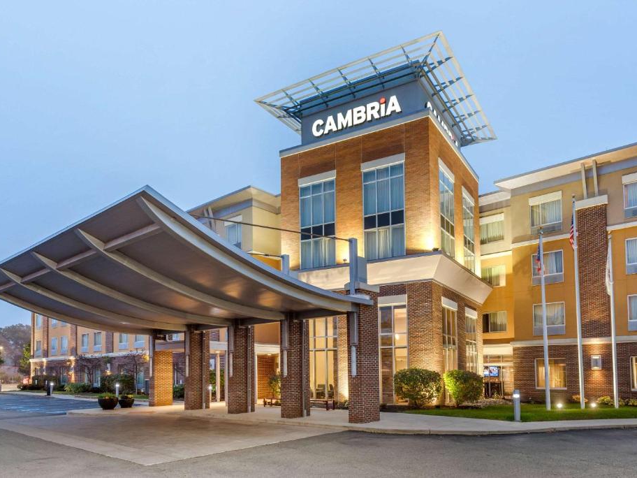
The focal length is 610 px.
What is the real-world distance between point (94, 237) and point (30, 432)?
9.32 metres

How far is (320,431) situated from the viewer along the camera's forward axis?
68.0 ft

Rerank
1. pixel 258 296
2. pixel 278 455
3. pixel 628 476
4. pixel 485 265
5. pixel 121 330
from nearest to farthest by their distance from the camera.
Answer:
pixel 628 476 < pixel 278 455 < pixel 258 296 < pixel 121 330 < pixel 485 265

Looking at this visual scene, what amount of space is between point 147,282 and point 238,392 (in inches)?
359

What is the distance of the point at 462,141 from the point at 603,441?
27.2 meters

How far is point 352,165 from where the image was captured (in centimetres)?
3503

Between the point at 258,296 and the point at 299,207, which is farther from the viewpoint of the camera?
the point at 299,207

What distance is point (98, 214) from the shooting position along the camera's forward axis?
49.8 ft

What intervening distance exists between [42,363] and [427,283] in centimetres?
5568

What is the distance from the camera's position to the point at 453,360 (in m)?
34.5

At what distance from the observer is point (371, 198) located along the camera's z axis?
113ft

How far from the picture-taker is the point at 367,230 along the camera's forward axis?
3424cm

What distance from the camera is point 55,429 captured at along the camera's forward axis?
22.6 m

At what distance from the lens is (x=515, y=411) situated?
2245 centimetres

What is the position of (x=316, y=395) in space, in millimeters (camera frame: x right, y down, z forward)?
(-135, 8786, 34282)

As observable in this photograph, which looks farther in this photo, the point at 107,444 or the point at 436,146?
the point at 436,146

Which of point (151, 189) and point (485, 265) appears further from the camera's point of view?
point (485, 265)

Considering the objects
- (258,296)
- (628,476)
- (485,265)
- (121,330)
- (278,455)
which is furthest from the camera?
(485,265)

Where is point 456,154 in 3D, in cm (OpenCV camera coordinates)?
(847, -517, 3751)

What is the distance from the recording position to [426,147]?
3233 centimetres

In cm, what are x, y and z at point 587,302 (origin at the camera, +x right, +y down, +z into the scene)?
(1542, 366, 3500)

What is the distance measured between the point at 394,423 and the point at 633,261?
19.5m

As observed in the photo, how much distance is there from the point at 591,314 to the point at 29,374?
69.2 metres
